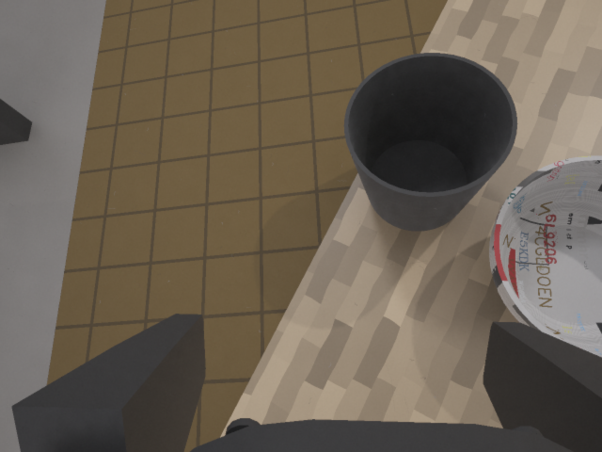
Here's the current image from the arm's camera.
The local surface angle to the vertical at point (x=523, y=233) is 47 deg.
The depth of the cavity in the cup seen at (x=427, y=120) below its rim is 6.7 centimetres.
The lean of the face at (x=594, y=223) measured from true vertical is 49 deg.
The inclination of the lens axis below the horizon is 68 deg.
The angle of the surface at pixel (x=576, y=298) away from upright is 90 deg.
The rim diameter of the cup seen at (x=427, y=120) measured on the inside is 7.4 centimetres.
